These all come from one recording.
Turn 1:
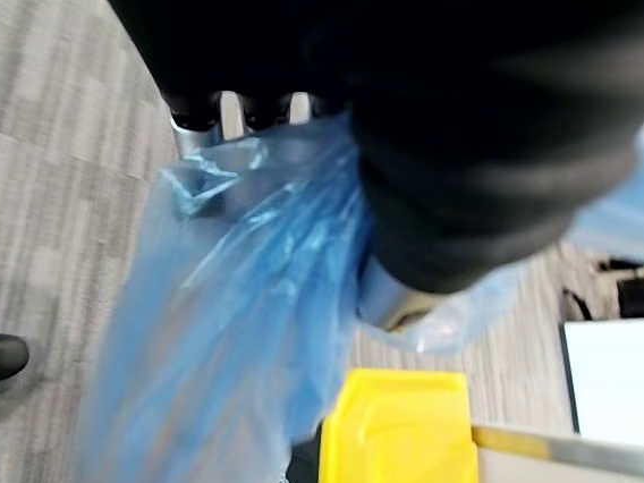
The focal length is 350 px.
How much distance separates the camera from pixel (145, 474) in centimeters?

About 9.8 centimeters

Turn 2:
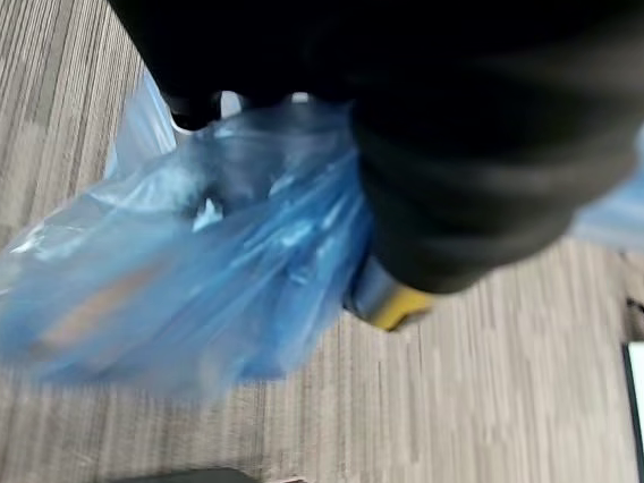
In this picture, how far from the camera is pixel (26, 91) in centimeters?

About 49.7 centimeters

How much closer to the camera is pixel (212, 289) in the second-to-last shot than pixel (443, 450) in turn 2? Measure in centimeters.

76.5 centimeters

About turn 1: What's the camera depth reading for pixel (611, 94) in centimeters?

About 4.2 centimeters

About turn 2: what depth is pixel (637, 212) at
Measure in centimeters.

About 6.3 centimeters

